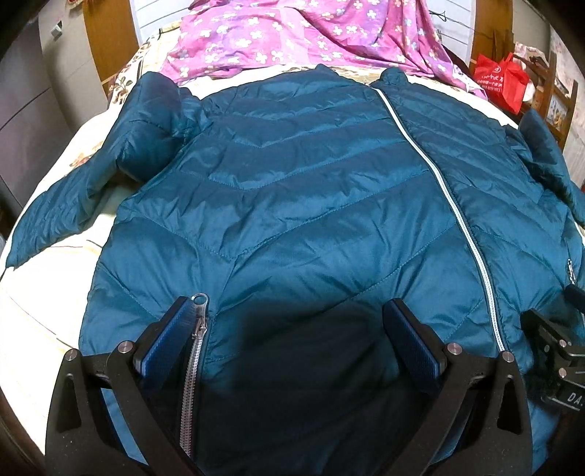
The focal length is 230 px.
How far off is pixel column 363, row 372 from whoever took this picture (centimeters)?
The camera is 8.3 centimeters from pixel column 363, row 372.
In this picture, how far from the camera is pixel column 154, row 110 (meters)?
0.161 meters, roughly.
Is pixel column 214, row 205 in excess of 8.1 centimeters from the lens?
yes
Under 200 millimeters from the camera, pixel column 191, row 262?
yes
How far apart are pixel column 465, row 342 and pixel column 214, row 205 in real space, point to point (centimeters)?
My estimate is 17.0 centimeters.
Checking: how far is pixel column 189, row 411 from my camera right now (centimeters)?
7.2 centimeters from the camera.
